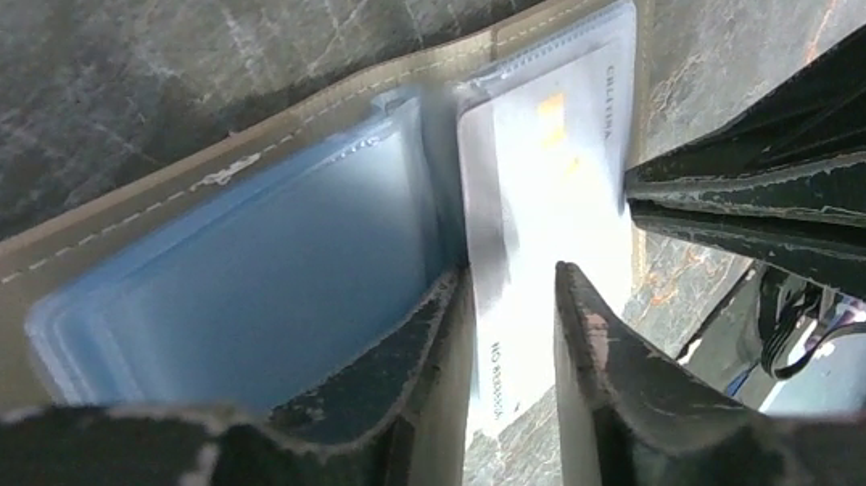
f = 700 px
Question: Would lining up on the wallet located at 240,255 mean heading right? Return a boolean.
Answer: False

